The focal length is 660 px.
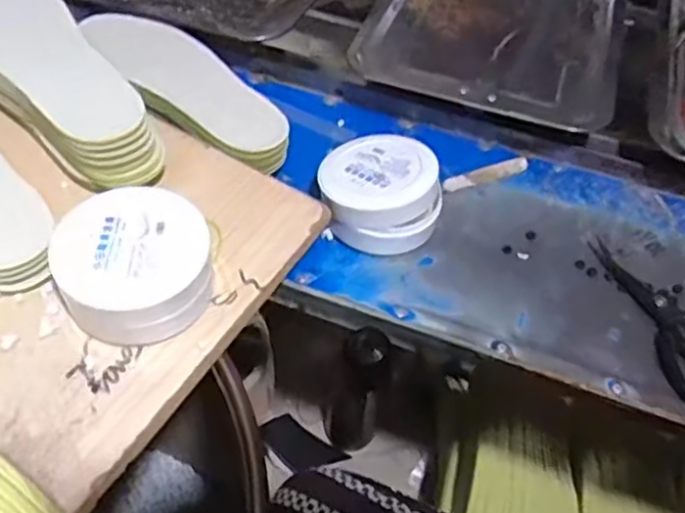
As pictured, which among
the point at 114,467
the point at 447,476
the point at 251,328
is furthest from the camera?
the point at 251,328

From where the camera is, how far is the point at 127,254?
43.7 cm

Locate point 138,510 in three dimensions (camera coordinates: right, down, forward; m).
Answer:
(-0.255, 0.317, 0.830)

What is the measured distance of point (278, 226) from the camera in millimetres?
538

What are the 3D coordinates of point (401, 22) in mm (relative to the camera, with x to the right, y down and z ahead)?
(70, -276, 782)

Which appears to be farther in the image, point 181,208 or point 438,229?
point 438,229

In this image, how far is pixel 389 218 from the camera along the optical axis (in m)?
0.549

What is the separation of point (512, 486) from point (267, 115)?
517 millimetres

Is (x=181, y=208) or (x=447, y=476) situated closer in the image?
(x=181, y=208)

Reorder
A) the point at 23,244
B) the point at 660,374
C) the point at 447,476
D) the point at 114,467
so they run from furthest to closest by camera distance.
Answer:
the point at 447,476
the point at 660,374
the point at 23,244
the point at 114,467

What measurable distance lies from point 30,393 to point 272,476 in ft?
2.095

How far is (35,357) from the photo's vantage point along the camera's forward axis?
44.4 centimetres

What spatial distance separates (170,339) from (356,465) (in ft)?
2.129

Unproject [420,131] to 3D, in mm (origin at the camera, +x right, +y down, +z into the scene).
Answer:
(81, -131, 696)

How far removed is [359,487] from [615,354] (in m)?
0.230

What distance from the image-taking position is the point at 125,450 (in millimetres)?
413

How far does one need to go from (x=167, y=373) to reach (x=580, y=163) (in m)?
0.454

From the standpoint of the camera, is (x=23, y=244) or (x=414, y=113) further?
(x=414, y=113)

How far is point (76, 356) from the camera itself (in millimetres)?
446

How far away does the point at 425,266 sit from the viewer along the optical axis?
58.0 centimetres

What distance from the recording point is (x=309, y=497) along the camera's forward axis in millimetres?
527

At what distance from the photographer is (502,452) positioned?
0.837 metres

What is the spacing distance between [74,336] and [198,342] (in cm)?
8.3
